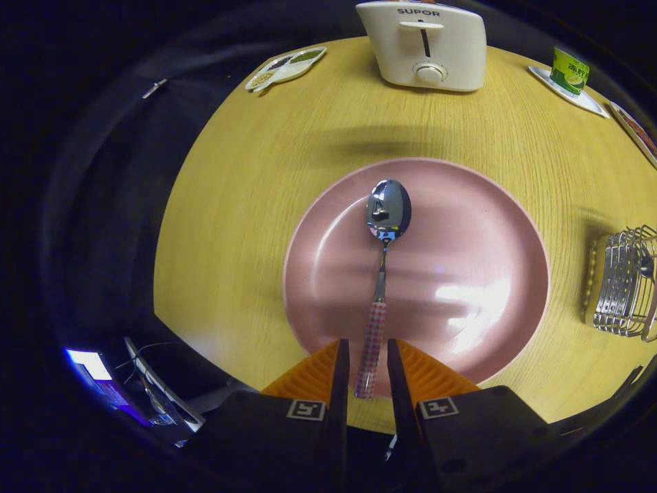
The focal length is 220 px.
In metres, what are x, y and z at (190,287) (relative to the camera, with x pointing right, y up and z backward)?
(-0.211, -0.065, -0.287)

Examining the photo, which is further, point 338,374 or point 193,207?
point 193,207

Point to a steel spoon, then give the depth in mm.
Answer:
(384, 233), 161 mm

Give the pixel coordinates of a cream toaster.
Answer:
[428, 47]

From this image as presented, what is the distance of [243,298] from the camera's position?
0.760ft

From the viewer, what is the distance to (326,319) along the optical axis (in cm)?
17.5

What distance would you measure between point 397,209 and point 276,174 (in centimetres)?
15.6

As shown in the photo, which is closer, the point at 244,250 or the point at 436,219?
the point at 436,219

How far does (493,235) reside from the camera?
135 millimetres

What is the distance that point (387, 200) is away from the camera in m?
0.162

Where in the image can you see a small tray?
[283,69]

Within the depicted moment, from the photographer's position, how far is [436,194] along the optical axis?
15.7 centimetres

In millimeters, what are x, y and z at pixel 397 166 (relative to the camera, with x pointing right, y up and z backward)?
(52, 73, -160)

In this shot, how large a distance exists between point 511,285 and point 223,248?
0.300m

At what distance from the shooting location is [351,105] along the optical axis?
0.745 feet

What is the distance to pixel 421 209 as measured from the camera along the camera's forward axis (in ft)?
0.529

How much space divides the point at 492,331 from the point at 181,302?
1.332ft

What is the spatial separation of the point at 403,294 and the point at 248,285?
163 millimetres

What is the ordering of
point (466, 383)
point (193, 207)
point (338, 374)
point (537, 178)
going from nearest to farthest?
point (466, 383)
point (338, 374)
point (537, 178)
point (193, 207)

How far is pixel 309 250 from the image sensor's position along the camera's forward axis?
0.179 metres

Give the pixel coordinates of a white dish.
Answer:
(592, 105)

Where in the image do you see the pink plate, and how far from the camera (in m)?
(492,273), 0.131 m

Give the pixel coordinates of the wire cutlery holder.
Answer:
(626, 281)
